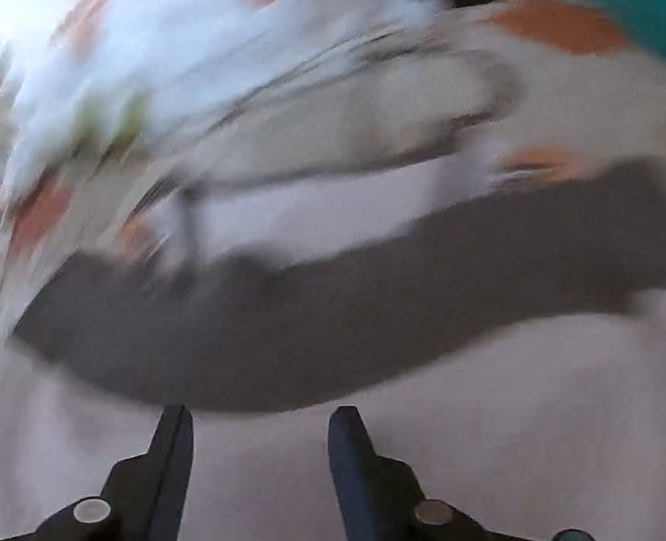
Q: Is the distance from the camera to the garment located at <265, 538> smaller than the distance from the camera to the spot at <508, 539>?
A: No
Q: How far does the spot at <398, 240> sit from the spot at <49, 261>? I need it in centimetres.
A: Approx. 28.4 centimetres
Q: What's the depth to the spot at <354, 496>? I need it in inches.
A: Approx. 3.6 inches
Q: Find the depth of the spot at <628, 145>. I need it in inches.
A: Approx. 8.3 inches
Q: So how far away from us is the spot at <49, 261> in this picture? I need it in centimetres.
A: Approx. 34.7 centimetres
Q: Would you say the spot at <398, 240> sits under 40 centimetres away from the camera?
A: Yes
